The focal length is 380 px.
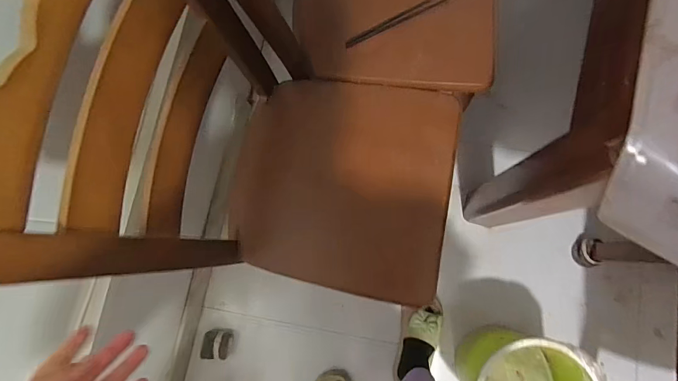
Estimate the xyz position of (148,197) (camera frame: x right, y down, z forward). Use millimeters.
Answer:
(-247, 9, 504)

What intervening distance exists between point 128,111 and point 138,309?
2.126 ft

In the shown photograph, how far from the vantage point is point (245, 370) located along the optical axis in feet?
3.612

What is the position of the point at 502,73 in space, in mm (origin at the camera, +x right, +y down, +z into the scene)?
(486, -347, 1121)

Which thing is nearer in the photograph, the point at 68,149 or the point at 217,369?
the point at 68,149

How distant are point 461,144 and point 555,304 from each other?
540 millimetres

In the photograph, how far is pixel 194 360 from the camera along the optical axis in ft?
3.534

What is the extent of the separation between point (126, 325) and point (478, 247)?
36.25 inches

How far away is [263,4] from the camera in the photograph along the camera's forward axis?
58.6cm

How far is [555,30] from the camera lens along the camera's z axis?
3.403 ft

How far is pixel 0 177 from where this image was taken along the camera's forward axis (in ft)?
1.092

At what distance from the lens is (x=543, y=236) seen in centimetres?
109.5

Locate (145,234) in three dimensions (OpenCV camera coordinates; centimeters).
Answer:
(-24.8, 5.6, 50.0)

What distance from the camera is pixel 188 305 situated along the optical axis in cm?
104.0

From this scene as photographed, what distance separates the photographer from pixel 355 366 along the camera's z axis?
3.708ft

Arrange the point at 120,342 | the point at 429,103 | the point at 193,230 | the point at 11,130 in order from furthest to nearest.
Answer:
1. the point at 193,230
2. the point at 429,103
3. the point at 120,342
4. the point at 11,130

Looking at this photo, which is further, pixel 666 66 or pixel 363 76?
pixel 363 76

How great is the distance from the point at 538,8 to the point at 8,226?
4.279ft

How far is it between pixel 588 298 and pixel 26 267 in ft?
4.141

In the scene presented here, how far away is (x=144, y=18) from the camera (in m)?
0.458

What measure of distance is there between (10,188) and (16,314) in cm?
46.2

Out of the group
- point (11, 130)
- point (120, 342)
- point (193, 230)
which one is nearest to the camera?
point (11, 130)
